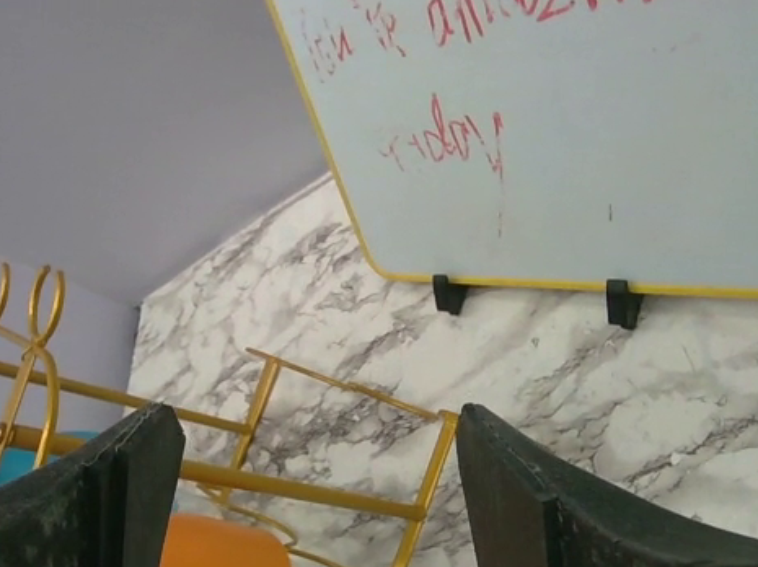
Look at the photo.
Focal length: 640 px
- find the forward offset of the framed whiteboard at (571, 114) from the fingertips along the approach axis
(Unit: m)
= 0.267
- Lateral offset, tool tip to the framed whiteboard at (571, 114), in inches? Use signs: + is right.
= 5.8
